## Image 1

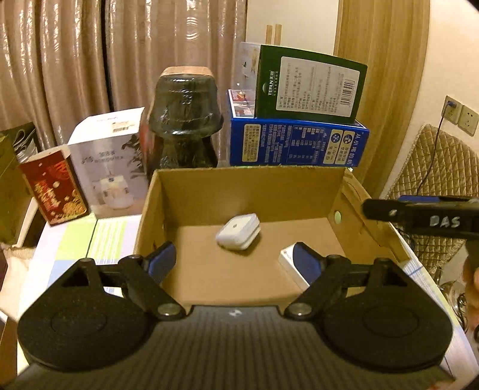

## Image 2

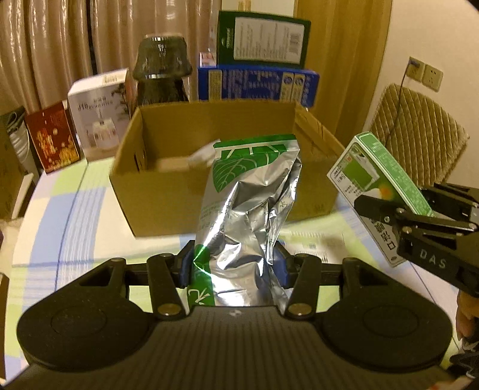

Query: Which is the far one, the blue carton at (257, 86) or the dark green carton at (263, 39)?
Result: That's the blue carton.
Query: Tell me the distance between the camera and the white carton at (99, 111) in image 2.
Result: Depth: 39 centimetres.
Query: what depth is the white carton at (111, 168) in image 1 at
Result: Close to 34 centimetres.
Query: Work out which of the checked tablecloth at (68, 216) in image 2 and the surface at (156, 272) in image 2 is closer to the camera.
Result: The surface at (156, 272) in image 2 is nearer.
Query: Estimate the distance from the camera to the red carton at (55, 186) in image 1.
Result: It's roughly 32 centimetres from the lens.
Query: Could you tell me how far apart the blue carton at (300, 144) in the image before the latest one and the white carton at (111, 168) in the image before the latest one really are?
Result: Around 34 centimetres, point to point.
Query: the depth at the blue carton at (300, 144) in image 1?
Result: 39 centimetres.
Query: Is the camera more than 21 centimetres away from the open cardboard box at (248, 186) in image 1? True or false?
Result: true
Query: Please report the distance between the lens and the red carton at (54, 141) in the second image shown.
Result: The red carton at (54, 141) in the second image shown sits about 37 centimetres away.
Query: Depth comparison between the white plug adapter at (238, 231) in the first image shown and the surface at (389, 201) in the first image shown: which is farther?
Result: The white plug adapter at (238, 231) in the first image shown is the more distant one.
